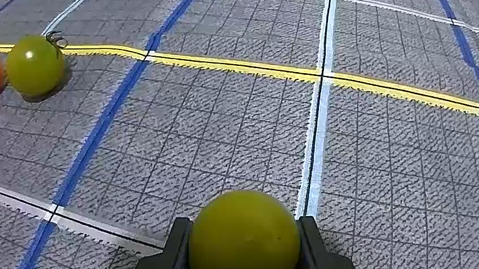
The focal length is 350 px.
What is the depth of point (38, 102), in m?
0.180
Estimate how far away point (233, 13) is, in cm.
23.0
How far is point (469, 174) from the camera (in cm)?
14.0
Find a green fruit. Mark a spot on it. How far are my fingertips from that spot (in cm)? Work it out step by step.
Where the fingertips would meet: at (244, 234), depth: about 12.9 cm
Green fruit: at (245, 240), depth: about 9.3 cm
Forward = object depth - fingertip depth = 9.3 - 12.9 = -3.6 cm
Right of the fingertips: about 0.0 cm
Down from the fingertips: about -0.8 cm
Distance = sqrt(forward^2 + right^2 + down^2) = sqrt((-3.6)^2 + 0.0^2 + (-0.8)^2) = 3.7 cm
